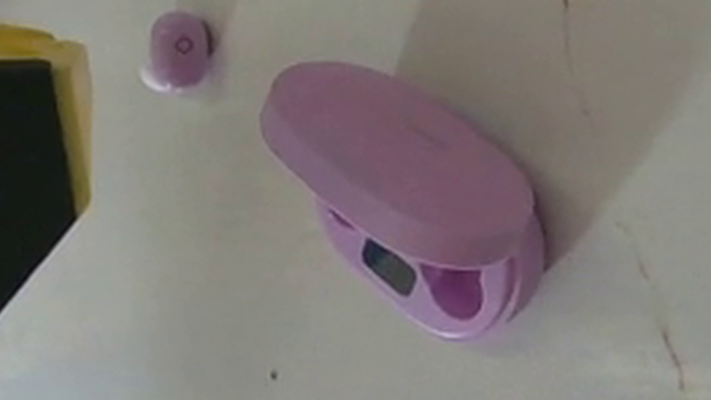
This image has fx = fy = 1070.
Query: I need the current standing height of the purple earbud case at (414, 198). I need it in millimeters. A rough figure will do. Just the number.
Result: 53
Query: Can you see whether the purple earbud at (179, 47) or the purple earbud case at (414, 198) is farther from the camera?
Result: purple earbud
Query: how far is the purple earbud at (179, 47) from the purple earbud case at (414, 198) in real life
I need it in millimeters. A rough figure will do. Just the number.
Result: 118
